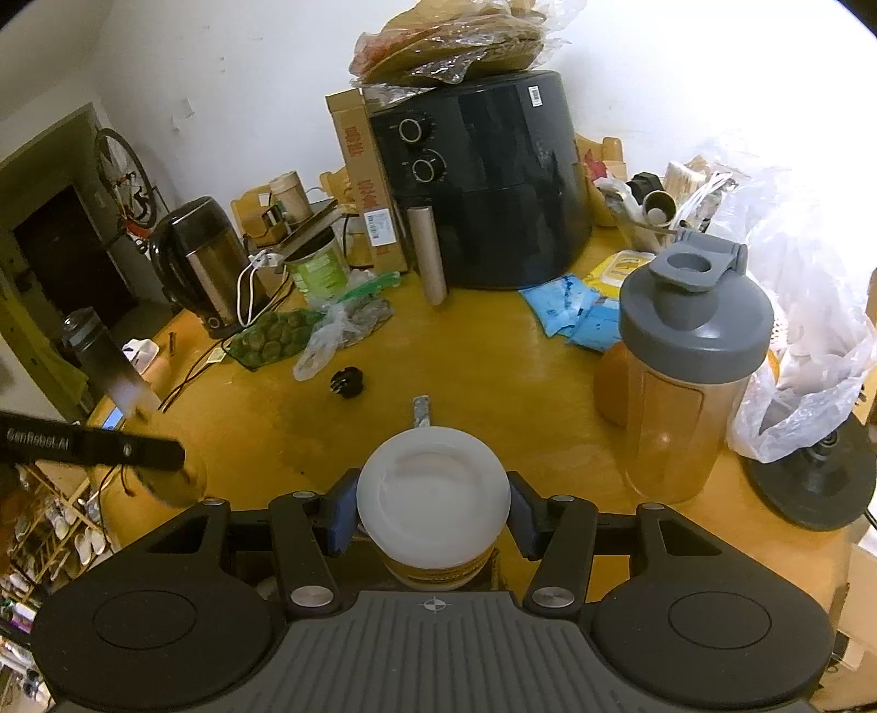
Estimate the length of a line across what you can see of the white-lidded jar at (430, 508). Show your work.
Actual size ~ 4.6 cm
Opposite edges: (374, 542), (502, 466)
Size in the image = sqrt((502 - 374)**2 + (542 - 466)**2) = 149 px
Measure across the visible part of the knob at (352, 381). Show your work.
Actual size ~ 4.2 cm
Opposite edges: (331, 391), (364, 376)
Size in the image = sqrt((364 - 331)**2 + (391 - 376)**2) = 36 px
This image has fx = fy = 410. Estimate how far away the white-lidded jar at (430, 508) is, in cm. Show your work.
Depth = focal length * actual size / size in the image = 410 * 4.6 / 149 = 12.7 cm
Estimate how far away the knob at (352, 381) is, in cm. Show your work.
Depth = focal length * actual size / size in the image = 410 * 4.2 / 36 = 47.8 cm
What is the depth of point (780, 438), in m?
0.21
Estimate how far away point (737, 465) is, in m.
0.27
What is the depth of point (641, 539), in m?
0.07
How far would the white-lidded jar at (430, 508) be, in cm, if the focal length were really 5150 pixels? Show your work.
Depth = focal length * actual size / size in the image = 5150 * 4.6 / 149 = 159.0 cm
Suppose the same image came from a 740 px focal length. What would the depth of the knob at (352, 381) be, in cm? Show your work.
Depth = focal length * actual size / size in the image = 740 * 4.2 / 36 = 86.3 cm
